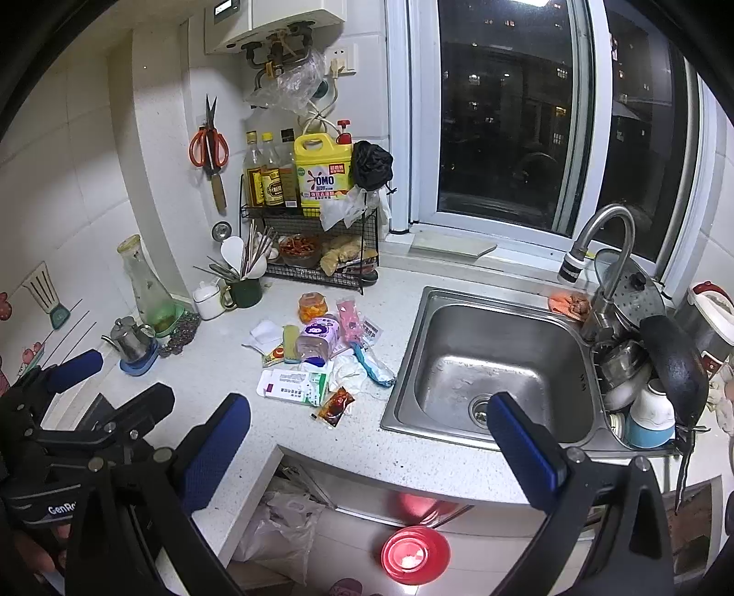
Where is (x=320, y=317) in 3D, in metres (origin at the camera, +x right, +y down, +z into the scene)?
(-0.080, 0.015, 0.549)

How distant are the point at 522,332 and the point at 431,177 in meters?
0.453

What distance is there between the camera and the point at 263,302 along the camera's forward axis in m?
0.642

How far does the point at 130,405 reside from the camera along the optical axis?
93 mm

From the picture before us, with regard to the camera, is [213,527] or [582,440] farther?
[582,440]

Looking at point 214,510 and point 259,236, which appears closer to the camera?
point 214,510

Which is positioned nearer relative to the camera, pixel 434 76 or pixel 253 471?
pixel 253 471

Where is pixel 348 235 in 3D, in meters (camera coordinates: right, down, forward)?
(-0.034, -0.193, 0.705)

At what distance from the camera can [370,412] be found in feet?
1.334

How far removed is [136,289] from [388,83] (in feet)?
2.523

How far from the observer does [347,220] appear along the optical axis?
1.920 ft

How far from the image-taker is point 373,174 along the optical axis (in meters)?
0.537

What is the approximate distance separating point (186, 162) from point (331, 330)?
501mm

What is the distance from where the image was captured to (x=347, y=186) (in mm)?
584

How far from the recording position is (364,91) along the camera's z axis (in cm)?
50.6

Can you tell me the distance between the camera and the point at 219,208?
1.959 feet

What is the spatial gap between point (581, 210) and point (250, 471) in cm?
91.1
